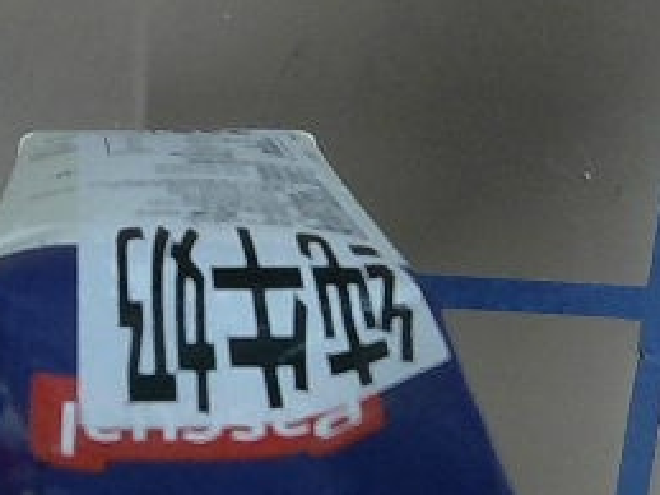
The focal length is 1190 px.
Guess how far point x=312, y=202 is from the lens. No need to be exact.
0.20 m.
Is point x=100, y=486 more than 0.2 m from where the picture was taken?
No.
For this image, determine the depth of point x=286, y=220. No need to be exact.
0.19 m.
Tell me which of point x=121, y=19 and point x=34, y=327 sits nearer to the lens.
Point x=34, y=327.
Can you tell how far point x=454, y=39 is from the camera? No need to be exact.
0.34 m.
